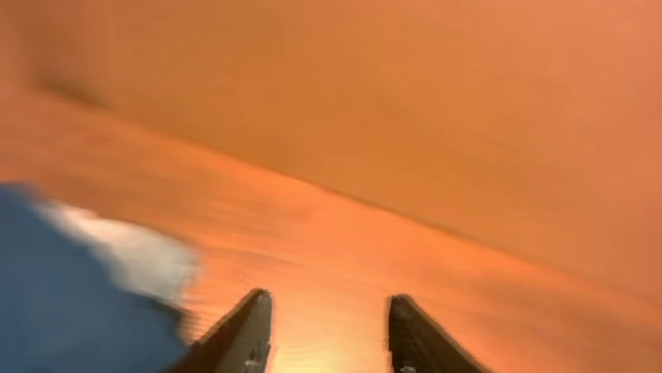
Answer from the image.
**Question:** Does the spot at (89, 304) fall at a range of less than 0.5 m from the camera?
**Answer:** Yes

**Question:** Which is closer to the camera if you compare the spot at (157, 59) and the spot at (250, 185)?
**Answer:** The spot at (157, 59)

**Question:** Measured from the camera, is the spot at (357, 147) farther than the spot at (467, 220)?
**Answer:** No

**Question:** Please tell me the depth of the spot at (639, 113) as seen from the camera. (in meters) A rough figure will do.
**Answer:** Approximately 0.46 m

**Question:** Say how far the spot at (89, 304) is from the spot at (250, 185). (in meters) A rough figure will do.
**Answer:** Approximately 0.30 m

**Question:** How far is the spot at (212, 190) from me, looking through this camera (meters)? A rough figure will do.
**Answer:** Approximately 0.55 m

